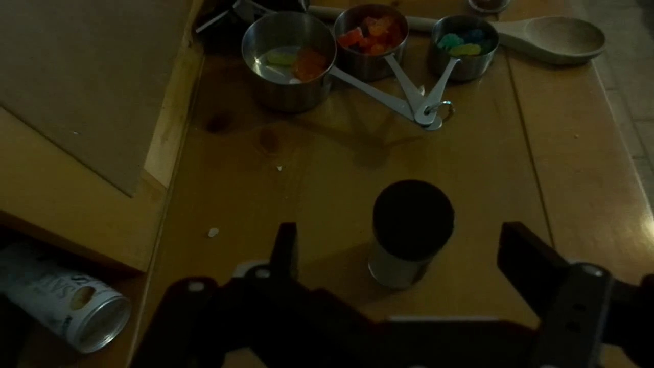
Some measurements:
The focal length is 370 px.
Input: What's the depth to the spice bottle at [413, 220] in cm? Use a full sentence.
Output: Looking through the camera, the spice bottle at [413, 220] is about 18.3 cm away.
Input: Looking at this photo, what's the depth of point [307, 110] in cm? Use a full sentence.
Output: From where the picture was taken, point [307, 110] is about 35.8 cm away.
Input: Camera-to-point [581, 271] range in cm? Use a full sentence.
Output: Point [581, 271] appears at a camera distance of 11.4 cm.
